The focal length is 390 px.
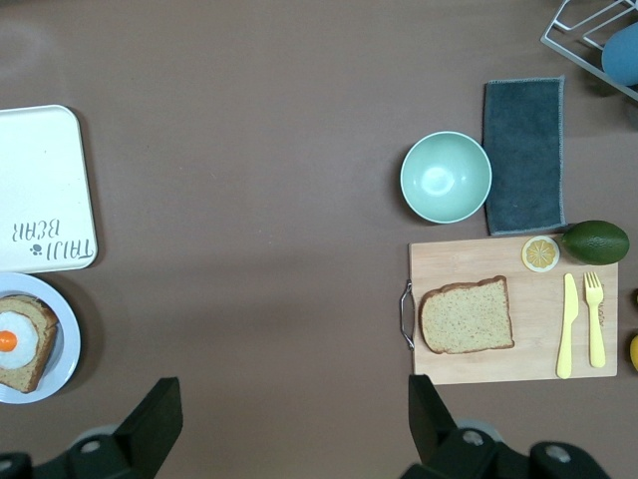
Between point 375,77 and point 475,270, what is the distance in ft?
1.127

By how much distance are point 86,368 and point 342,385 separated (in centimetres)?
44.4

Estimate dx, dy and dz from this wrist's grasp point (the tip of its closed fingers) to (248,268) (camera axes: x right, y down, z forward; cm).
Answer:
(-10.9, -1.4, 47.1)

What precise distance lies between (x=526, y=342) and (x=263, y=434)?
18.38 inches

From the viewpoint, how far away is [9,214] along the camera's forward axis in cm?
63.8

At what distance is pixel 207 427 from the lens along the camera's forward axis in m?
0.664

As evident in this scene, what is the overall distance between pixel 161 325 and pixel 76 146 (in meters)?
0.325

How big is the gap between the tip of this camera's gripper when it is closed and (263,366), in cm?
51.7

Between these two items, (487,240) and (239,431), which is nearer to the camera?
(487,240)

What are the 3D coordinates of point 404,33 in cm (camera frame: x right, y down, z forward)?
(12.8, -32.1, 59.3)

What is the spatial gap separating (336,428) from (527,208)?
483 mm

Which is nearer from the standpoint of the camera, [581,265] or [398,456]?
[581,265]

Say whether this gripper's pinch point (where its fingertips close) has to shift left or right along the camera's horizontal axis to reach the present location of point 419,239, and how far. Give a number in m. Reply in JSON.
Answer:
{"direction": "right", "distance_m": 0.169}

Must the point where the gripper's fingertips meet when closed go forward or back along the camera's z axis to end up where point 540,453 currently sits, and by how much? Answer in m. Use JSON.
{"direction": "back", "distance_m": 0.068}

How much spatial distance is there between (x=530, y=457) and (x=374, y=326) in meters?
0.547

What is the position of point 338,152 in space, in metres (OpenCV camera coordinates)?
(0.027, -0.141, 0.613)

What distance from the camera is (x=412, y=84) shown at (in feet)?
1.968

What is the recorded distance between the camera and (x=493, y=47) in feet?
1.941

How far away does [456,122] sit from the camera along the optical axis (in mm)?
604

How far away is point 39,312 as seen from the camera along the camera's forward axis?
0.620 metres

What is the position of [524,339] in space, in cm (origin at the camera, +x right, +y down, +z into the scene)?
(33.1, 16.1, 62.3)

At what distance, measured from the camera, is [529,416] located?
64.2cm

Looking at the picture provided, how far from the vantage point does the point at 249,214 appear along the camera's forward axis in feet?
2.055

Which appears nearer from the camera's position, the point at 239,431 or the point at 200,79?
the point at 200,79

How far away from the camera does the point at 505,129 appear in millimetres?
599
